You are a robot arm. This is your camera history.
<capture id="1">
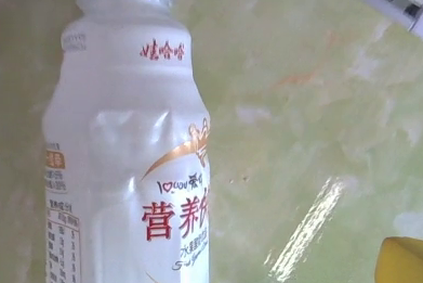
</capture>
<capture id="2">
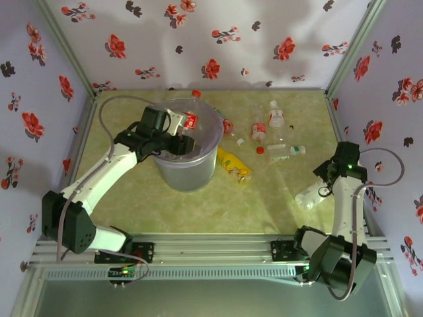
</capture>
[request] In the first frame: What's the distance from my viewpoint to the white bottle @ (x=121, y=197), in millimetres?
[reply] 144
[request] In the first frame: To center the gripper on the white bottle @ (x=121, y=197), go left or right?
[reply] left
